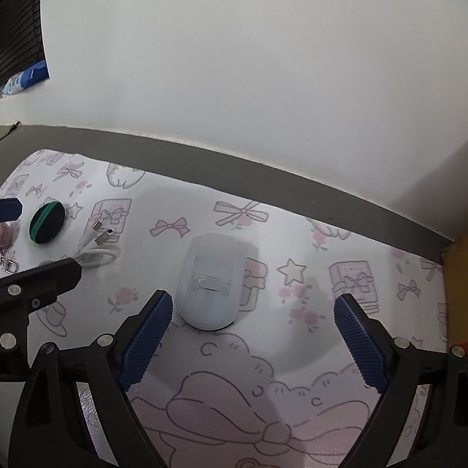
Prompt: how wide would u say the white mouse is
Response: 3.7 cm

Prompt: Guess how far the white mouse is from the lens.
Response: 12.8 cm

